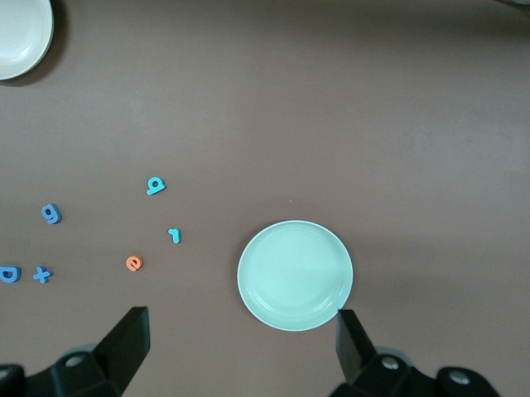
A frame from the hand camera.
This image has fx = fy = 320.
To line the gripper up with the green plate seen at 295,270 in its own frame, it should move 3 inches right and 4 inches down.
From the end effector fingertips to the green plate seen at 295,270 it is 16 inches.
